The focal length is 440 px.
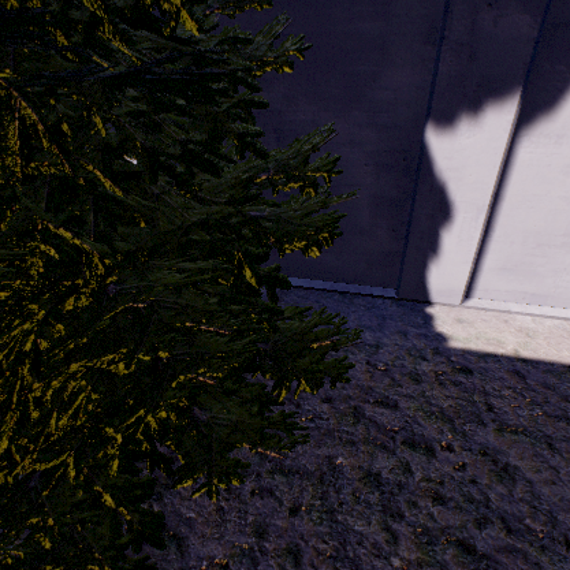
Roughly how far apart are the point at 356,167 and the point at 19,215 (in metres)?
4.67

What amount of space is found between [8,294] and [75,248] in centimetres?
53

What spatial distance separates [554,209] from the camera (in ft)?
20.1

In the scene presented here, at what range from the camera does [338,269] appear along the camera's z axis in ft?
24.3

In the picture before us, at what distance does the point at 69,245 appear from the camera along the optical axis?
2864mm

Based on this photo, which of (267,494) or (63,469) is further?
(267,494)

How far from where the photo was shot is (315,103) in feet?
19.9

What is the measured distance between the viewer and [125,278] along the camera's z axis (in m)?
2.76

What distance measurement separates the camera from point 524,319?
677cm

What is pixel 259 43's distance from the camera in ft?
14.6

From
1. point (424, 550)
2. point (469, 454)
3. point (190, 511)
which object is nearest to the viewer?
point (424, 550)

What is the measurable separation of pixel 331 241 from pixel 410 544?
302cm

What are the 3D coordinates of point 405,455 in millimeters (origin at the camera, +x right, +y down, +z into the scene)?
(1314, 1901, 4829)

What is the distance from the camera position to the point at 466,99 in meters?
5.48

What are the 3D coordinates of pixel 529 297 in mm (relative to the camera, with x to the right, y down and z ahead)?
(3610, 217, 6887)

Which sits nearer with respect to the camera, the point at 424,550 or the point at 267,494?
the point at 424,550

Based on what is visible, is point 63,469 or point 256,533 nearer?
point 63,469

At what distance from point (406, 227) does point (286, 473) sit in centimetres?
385

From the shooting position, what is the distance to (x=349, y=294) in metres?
7.37

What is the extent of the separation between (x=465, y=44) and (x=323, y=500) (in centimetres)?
513

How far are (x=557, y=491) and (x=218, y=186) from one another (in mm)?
4562

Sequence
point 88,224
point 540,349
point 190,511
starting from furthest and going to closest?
point 540,349 → point 190,511 → point 88,224

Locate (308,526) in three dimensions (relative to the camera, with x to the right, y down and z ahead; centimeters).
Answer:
(22, 239, 415)
